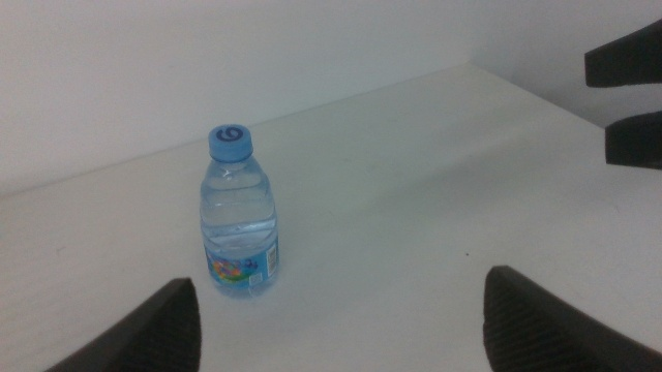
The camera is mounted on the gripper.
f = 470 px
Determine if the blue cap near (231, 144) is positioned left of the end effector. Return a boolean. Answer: True
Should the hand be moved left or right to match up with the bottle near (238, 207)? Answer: Left, I think.
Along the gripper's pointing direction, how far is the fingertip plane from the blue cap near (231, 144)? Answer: The blue cap near (231, 144) is 23.8 cm ahead.
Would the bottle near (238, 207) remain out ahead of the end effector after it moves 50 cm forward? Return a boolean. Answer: False
